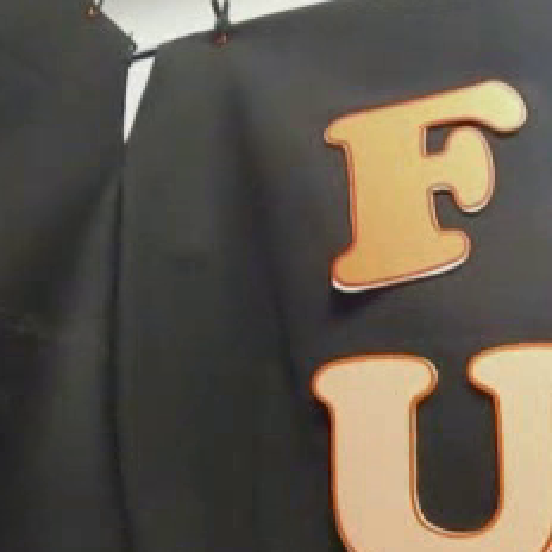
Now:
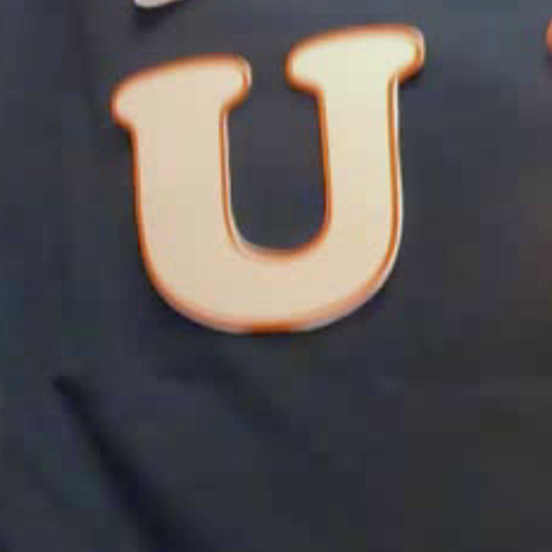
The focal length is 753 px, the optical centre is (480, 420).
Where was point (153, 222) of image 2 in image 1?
[348, 495]
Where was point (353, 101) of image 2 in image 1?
[523, 406]
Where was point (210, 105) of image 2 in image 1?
[401, 397]
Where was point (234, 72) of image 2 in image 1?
[422, 370]
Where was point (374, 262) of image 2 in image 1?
[538, 544]
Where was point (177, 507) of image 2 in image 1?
out of view
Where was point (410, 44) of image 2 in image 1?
out of view
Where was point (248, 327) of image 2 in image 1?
out of view
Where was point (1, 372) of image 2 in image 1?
out of view
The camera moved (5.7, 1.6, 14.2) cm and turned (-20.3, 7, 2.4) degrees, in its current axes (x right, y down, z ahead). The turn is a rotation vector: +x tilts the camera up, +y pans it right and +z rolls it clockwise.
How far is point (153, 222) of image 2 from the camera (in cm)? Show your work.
Match in image 1: (348, 495)
Lens distortion: too large to triangulate
Estimated depth ≈ 66.7 cm
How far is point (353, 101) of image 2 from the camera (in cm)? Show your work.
Match in image 1: (523, 406)
Lens distortion: too large to triangulate
Estimated depth ≈ 62.2 cm
